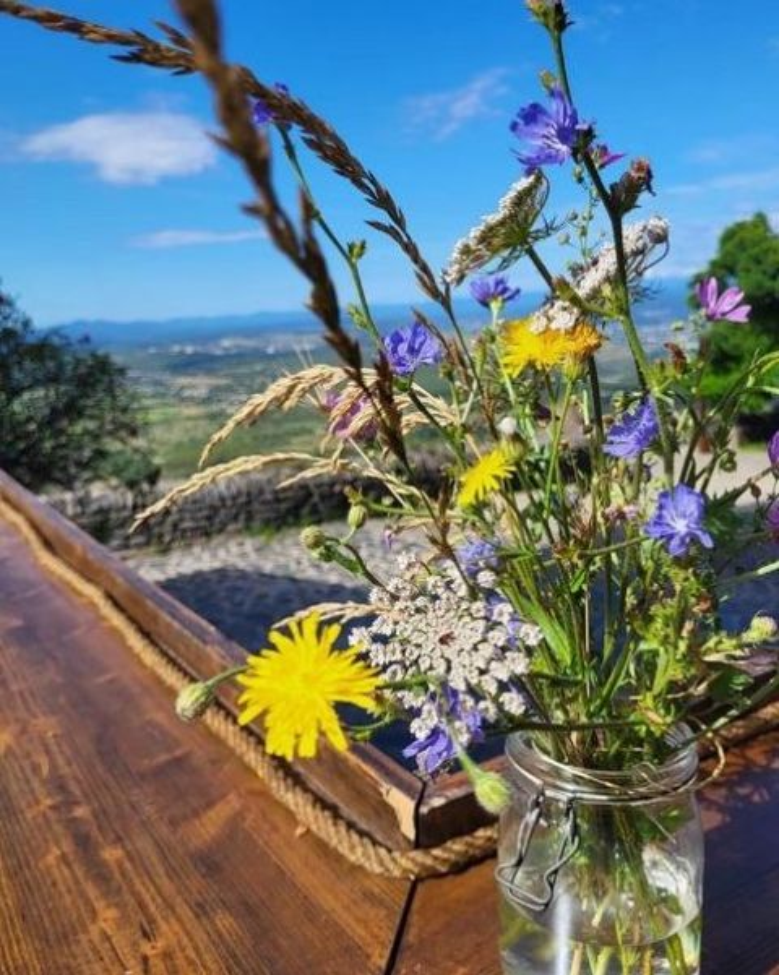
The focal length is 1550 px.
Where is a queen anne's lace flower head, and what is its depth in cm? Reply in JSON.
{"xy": [447, 644], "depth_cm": 59.2}
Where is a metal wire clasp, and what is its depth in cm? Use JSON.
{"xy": [525, 846], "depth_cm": 60.4}
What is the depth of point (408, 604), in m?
0.596
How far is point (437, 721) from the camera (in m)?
0.594
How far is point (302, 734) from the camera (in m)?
0.582
